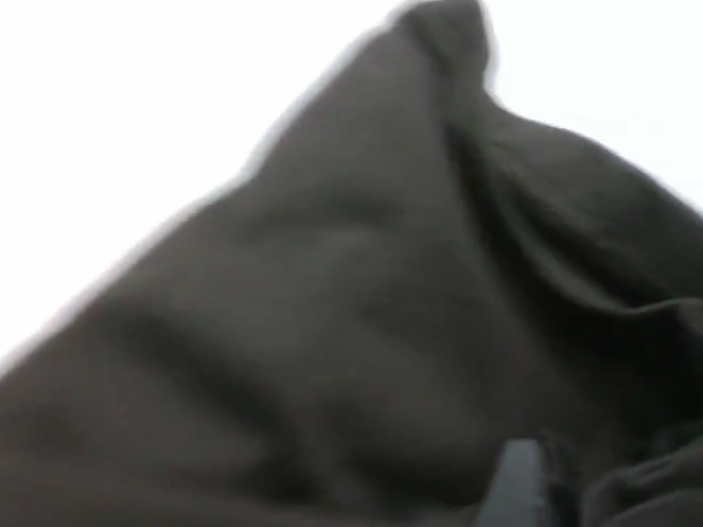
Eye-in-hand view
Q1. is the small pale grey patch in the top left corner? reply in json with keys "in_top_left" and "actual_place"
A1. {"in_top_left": false, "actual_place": "at the bottom edge, right of centre"}

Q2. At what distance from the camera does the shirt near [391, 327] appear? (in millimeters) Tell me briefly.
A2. Its depth is about 266 mm.

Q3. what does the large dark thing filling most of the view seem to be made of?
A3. it seems to be made of soft, wrinkled fabric.

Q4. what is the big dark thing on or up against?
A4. the big dark thing is against a plain, bright white background.

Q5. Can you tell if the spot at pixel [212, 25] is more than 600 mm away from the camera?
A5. no

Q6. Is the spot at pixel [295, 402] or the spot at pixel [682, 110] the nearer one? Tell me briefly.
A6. The nearer one is the spot at pixel [295, 402].

